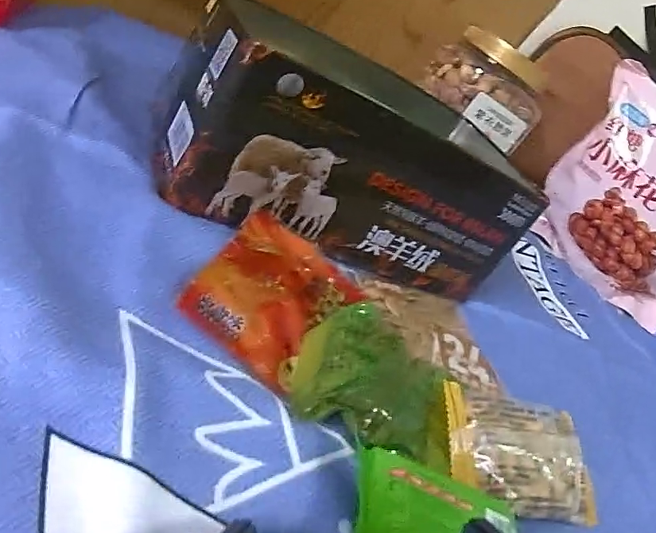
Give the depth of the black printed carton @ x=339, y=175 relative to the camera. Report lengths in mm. 278 mm.
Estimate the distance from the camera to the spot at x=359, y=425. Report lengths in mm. 214 mm.
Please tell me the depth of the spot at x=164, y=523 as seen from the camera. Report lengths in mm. 146 mm.
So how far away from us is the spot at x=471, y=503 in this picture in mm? 184 mm.
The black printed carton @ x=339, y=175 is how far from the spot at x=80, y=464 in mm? 179 mm.
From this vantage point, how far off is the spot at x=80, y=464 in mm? 144 mm.
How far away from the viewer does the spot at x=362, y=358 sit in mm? 230 mm.
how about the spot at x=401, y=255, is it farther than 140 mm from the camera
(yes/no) Yes.
